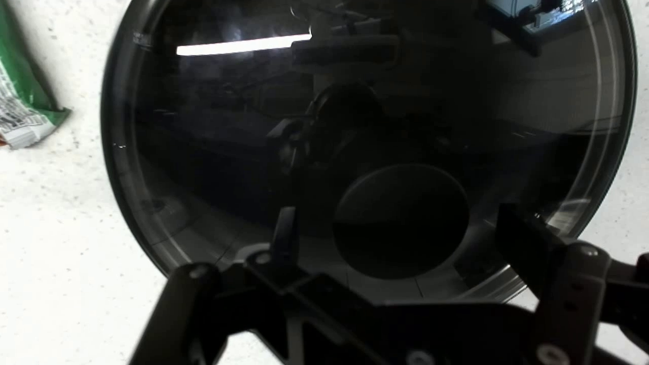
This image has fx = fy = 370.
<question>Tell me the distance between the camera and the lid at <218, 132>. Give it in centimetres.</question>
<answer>approximately 23.8 centimeters</answer>
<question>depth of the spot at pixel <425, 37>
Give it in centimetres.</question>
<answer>approximately 22.9 centimeters</answer>
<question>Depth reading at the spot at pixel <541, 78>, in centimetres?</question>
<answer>approximately 23.4 centimeters</answer>
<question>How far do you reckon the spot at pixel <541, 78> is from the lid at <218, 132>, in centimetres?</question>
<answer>approximately 20.8 centimeters</answer>
